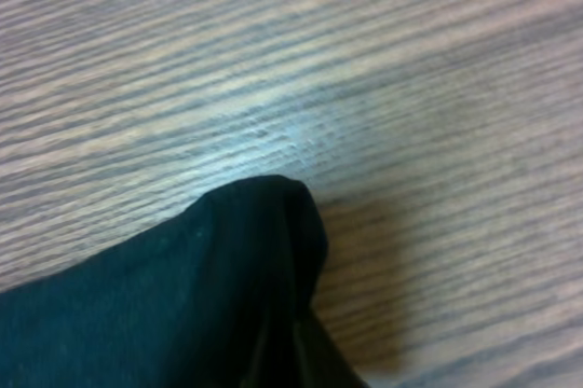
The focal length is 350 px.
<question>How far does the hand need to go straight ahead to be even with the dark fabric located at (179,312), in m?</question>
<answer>0.006 m.</answer>
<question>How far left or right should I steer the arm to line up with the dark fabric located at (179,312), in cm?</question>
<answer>Left: 2.9 cm.</answer>
